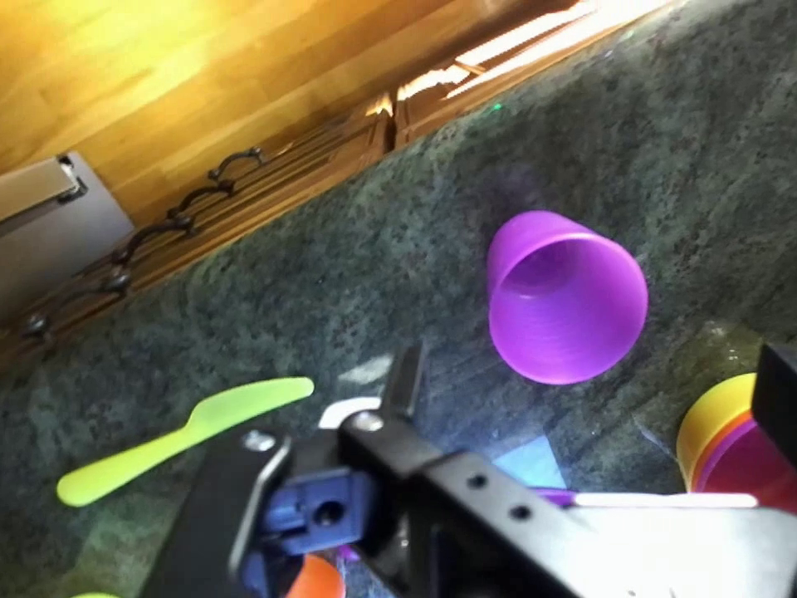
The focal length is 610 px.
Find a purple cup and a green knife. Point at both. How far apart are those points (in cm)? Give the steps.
Purple cup: at (569, 299), depth ~ 35.6 cm
Green knife: at (187, 432), depth ~ 38.0 cm
Difference across the image ~ 24.9 cm
Depth difference = 38.0 - 35.6 = 2.4 cm
Total distance = sqrt(difference across the image**2 + depth difference**2) = sqrt(24.9**2 + 2.4**2) = 25.0 cm
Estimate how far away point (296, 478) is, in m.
0.108
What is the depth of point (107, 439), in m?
0.379
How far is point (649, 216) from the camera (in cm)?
36.4
